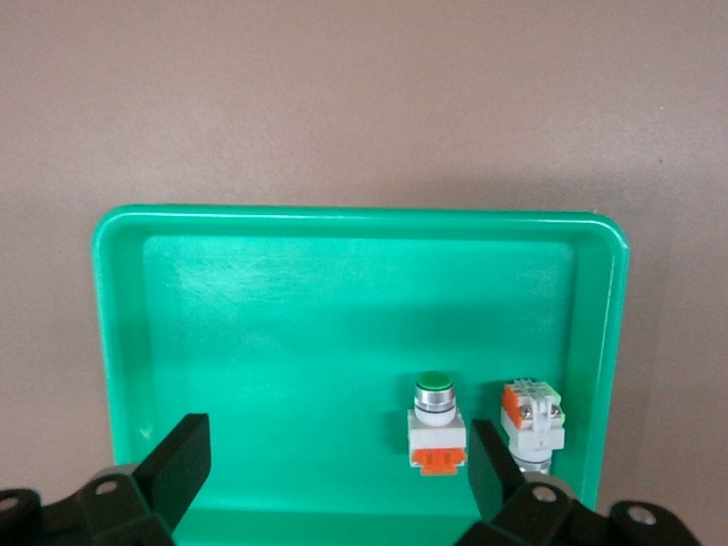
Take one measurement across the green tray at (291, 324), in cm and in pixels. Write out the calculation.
Physical size ~ 33.4 cm
Opposite edges: (107, 375), (612, 375)
Size in the image = 612 - 107 = 505 px
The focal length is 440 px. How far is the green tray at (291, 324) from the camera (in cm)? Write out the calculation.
Distance from the camera = focal length * physical size / size in the image = 440 * 33.4 / 505 = 29.1 cm
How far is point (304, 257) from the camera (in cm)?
29.7
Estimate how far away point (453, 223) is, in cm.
26.7
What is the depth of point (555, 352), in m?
0.310
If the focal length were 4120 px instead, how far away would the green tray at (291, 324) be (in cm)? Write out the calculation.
Distance from the camera = focal length * physical size / size in the image = 4120 * 33.4 / 505 = 272.5 cm
